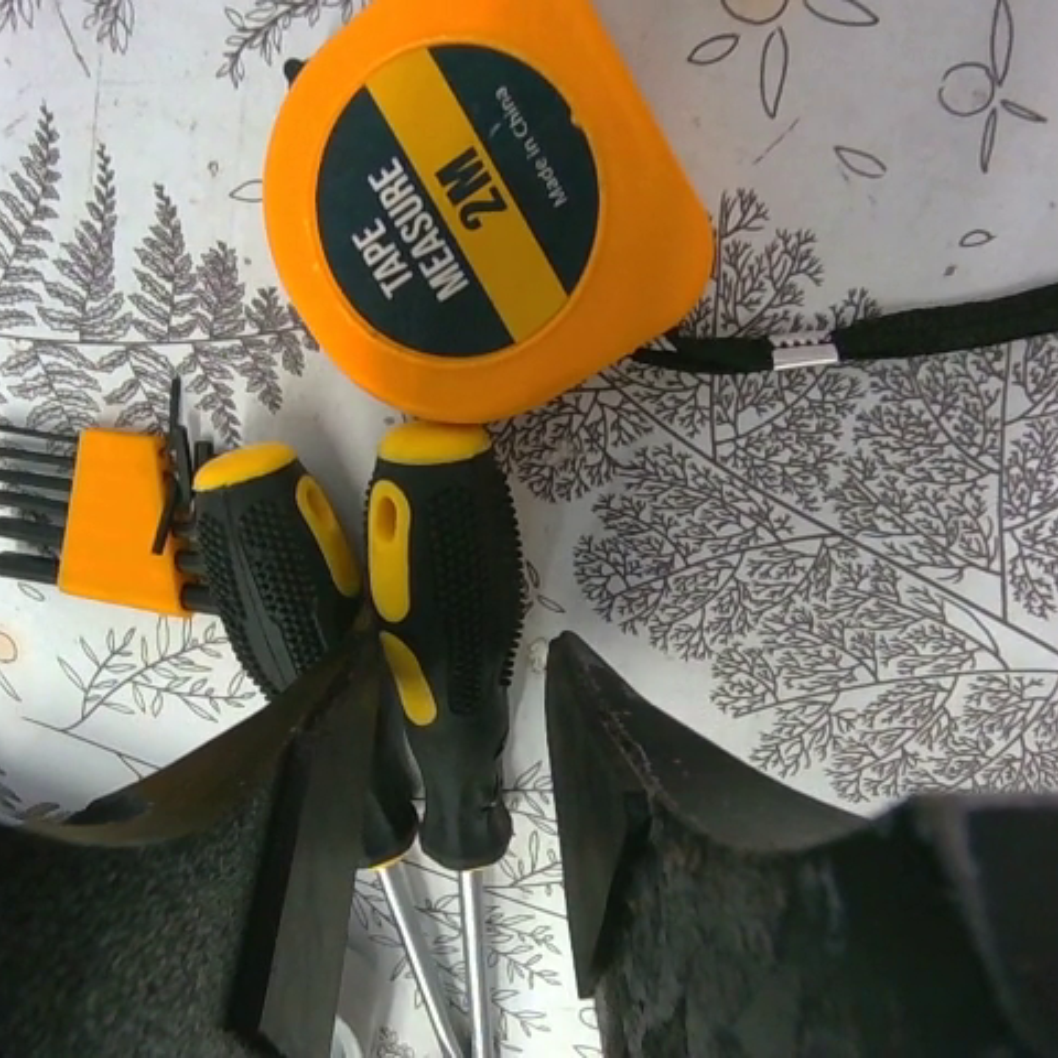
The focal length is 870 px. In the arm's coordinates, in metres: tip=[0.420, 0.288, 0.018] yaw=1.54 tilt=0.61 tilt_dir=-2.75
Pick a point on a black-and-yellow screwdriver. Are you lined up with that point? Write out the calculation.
Black-and-yellow screwdriver: at (444, 530)
Where the gripper would land, going straight down: (460, 646)
Offset right in the image ≈ 0.001 m
Offset up in the image ≈ 0.025 m
Image right, in the arm's axes = (cos(yaw), sin(yaw)) = (cos(1.54), sin(1.54)) = (0.031, 1.000)
Image up, in the arm's axes = (-sin(yaw), cos(yaw)) = (-1.000, 0.031)
Move = offset right × image right + offset up × image up = 0.001 × (0.031, 1.000) + 0.025 × (-1.000, 0.031) = (-0.025, 0.002) m
Goal = tip + move = (0.420, 0.288) + (-0.025, 0.002) = (0.395, 0.290) m
Length of the move = √((-0.025)² + 0.002²) = 0.025 m
Lined up (within 0.02 m)? 0.025 ≥ 0.02, so no
